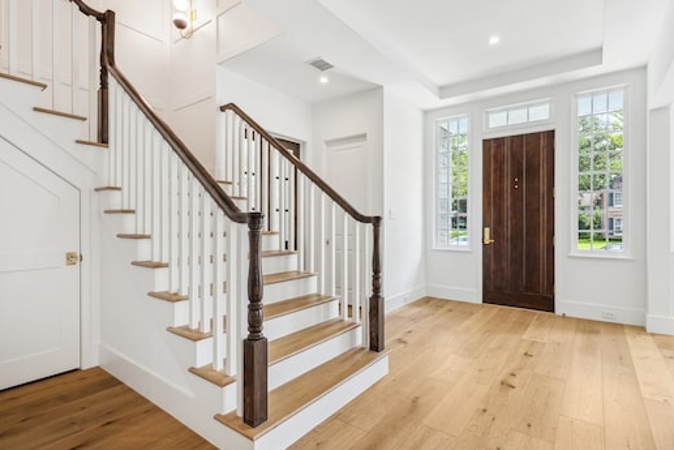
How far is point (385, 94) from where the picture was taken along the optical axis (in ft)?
14.4

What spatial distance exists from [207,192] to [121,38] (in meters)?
3.47

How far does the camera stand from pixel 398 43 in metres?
3.75

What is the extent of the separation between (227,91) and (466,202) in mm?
3426

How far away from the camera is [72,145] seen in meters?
2.61

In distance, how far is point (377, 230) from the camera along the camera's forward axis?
281 centimetres

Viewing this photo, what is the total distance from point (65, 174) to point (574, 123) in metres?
5.16

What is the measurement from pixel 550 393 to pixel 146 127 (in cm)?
328

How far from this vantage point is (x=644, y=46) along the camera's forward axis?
3.41 m

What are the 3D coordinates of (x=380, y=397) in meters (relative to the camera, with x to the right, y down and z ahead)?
(0.28, 1.15, 2.38)

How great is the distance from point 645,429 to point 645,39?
3.27 m

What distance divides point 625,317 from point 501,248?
4.77ft

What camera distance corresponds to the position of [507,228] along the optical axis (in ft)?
15.4

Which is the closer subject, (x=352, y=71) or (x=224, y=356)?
(x=224, y=356)

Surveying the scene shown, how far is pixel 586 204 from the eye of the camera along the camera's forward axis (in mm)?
4219

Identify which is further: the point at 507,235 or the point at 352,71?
the point at 507,235

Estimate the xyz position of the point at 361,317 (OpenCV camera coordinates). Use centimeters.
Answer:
(20, 76, 293)

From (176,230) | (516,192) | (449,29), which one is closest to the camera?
(176,230)

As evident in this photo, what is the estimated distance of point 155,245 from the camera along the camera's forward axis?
7.69 feet

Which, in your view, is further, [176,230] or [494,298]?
[494,298]

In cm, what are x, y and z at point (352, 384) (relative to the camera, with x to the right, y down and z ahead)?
(10, 104, 232)

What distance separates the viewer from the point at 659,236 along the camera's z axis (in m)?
3.65

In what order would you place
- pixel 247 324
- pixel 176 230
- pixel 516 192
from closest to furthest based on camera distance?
pixel 247 324 < pixel 176 230 < pixel 516 192
